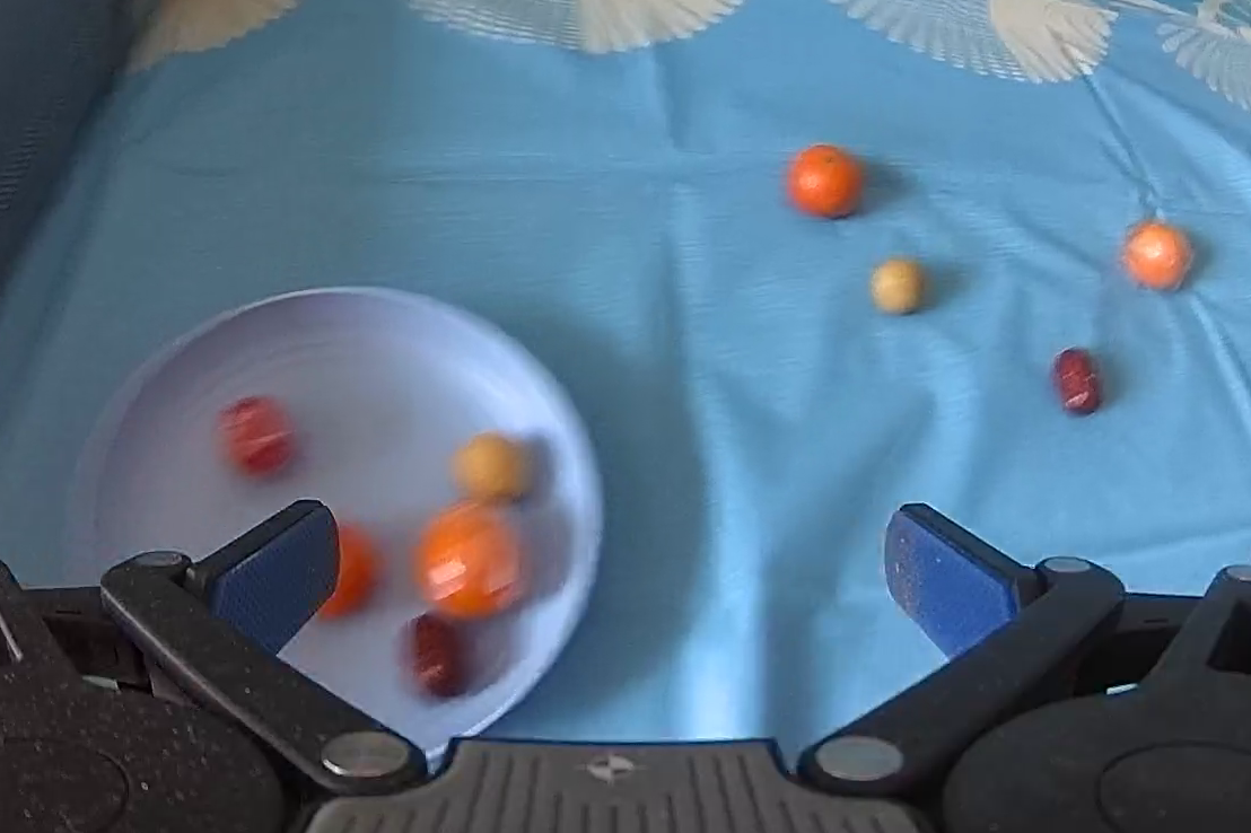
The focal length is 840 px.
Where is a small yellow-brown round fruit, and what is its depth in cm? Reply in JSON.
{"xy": [488, 467], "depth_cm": 30.4}
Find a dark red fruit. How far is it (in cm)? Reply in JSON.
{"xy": [438, 656], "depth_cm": 26.1}
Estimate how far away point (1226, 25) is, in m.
0.608
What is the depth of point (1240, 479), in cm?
33.9
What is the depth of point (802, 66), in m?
0.496
